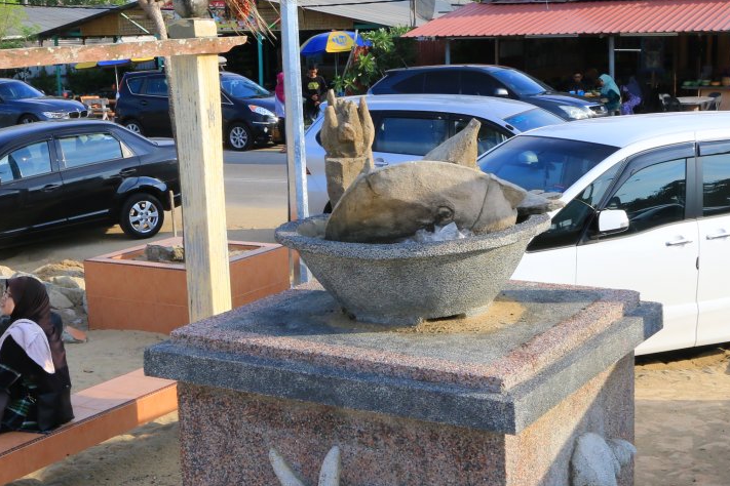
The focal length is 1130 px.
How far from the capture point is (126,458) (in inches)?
263

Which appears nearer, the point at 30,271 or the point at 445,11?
the point at 30,271

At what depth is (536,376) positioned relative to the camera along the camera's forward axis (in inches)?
160

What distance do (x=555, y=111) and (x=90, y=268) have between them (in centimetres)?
793

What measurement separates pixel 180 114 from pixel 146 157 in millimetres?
7491

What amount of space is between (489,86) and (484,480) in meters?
16.8

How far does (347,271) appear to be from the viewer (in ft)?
14.8

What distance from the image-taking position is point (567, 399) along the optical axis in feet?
14.6

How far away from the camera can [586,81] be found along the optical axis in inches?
1045

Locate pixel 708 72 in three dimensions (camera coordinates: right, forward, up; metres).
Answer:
(8.28, 27.42, 4.11)

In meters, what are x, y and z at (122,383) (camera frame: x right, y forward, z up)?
(-1.43, 6.67, -0.84)

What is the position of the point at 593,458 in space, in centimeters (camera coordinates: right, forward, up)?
(91, 451, -86)

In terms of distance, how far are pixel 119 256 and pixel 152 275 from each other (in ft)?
2.21

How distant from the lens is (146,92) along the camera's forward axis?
24140 millimetres

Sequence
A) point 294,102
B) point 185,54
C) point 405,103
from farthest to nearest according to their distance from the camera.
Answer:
1. point 405,103
2. point 294,102
3. point 185,54

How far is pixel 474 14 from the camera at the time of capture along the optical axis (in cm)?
2906

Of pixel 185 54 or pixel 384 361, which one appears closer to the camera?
pixel 384 361

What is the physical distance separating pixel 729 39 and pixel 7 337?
24.9 m

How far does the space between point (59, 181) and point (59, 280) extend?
288 centimetres

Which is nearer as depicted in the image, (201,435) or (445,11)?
(201,435)

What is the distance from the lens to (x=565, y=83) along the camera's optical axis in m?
28.7

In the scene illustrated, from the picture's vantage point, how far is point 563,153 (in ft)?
26.3

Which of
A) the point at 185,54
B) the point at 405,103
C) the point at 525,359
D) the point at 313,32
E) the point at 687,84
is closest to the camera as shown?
the point at 525,359
